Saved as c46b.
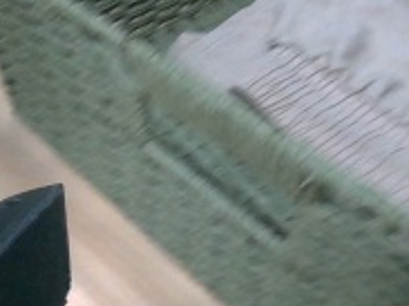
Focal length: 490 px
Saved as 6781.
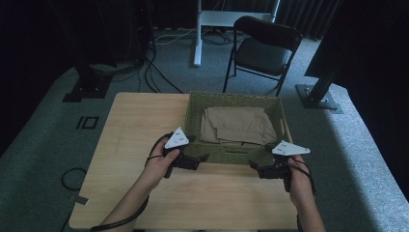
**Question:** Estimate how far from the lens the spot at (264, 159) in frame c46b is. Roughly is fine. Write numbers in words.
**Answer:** Fifteen centimetres

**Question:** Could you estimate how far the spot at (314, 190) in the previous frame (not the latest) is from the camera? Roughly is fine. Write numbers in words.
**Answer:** Fourteen centimetres

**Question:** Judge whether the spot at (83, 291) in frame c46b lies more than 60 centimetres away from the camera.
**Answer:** No

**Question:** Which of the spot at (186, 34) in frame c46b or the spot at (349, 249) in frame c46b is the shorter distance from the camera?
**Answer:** The spot at (349, 249) in frame c46b

